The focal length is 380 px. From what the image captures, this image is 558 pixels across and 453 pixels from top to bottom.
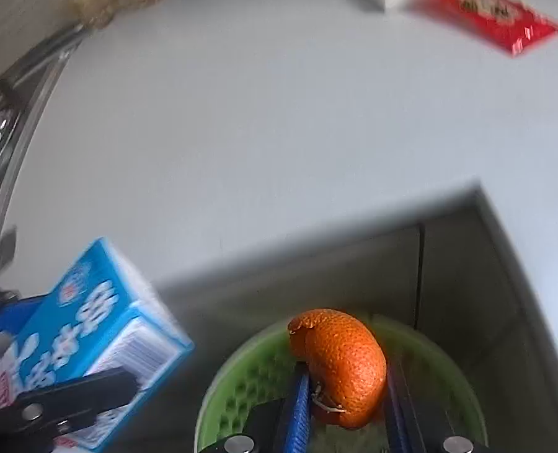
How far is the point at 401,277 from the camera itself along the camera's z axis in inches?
12.23

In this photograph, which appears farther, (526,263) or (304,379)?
(526,263)

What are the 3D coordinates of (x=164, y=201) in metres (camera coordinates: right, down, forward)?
(-0.081, -0.019, 0.260)

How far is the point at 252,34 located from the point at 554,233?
320 mm

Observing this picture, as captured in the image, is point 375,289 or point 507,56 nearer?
point 507,56

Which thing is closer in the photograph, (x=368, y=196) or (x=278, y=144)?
(x=368, y=196)

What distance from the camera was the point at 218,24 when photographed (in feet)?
1.272

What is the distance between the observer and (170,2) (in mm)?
494

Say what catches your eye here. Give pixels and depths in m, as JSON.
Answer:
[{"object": "white counter", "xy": [315, 118], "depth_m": 0.257}, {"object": "orange peel", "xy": [342, 366], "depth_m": 0.102}, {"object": "red snack wrapper", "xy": [488, 13], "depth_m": 0.262}]

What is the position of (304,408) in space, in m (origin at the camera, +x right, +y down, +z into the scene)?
(0.006, 0.049, 0.094)

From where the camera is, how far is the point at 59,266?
10.60 inches

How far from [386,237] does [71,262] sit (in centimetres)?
23.6

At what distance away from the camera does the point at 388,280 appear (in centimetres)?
31.2

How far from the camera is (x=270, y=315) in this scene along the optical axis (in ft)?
1.110

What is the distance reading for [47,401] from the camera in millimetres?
109

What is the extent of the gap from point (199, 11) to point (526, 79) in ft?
1.275

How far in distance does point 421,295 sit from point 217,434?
0.248 meters

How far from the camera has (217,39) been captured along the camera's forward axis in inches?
14.41
